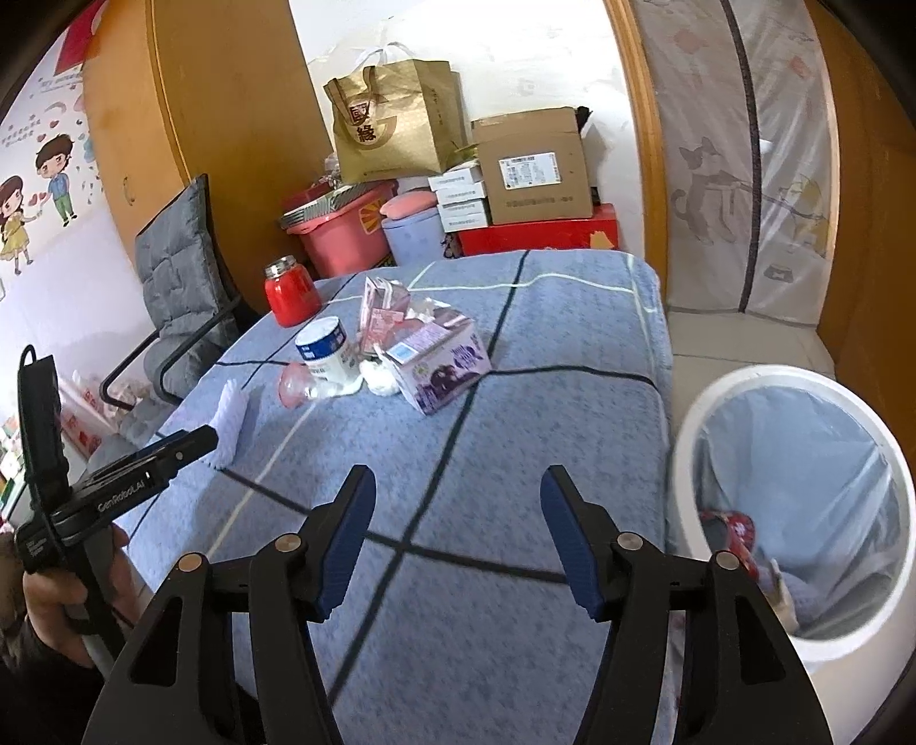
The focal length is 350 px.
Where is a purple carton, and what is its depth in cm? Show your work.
Position in the image: (443, 358)
Opposite edges: (400, 388), (478, 335)
Size in the image = √((478 − 400)² + (388 − 335)²) = 94 px
Actual size ≈ 7.3 cm
Distance = focal length × actual size ÷ size in the image = 350 × 7.3 ÷ 94 = 27.2 cm
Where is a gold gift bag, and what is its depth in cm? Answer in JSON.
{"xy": [395, 114], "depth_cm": 61.8}
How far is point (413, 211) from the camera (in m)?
0.83
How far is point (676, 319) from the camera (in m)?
1.11
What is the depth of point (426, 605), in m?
0.16
